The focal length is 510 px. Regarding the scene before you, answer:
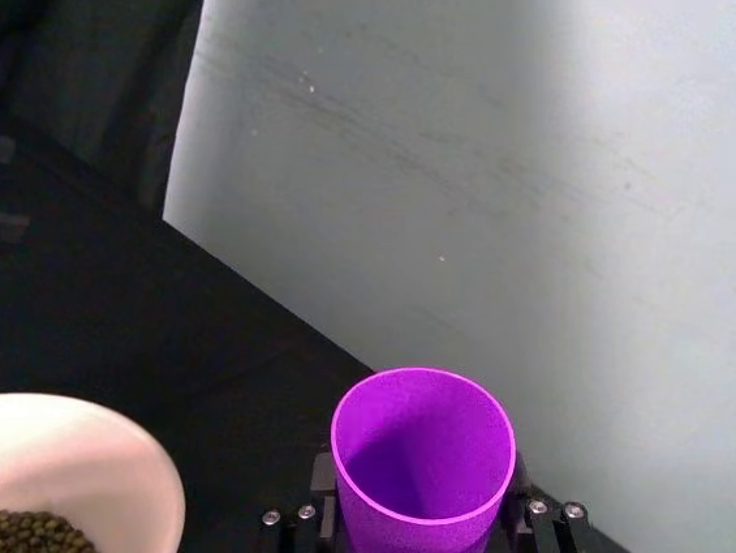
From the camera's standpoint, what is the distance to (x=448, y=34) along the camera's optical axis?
0.71m

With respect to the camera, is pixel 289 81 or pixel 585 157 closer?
pixel 585 157

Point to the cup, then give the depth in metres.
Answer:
(422, 470), 0.169 metres

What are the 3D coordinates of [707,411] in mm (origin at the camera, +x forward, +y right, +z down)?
(628, 429, 170)

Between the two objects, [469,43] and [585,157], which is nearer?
[585,157]

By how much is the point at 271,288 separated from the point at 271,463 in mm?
601

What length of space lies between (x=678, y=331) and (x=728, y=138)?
0.770 feet

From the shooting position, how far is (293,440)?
39.6cm

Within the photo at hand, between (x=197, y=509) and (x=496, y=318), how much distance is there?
525 mm

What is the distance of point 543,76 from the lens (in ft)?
2.15

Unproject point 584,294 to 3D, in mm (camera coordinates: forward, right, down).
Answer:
(677, 289, 24)

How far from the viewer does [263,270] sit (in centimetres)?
95.2

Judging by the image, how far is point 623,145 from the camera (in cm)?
62.3

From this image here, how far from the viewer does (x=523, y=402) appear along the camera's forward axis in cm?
75.0

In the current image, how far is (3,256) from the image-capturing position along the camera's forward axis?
46.3cm

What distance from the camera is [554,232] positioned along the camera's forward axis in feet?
2.24

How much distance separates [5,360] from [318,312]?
56.8 centimetres
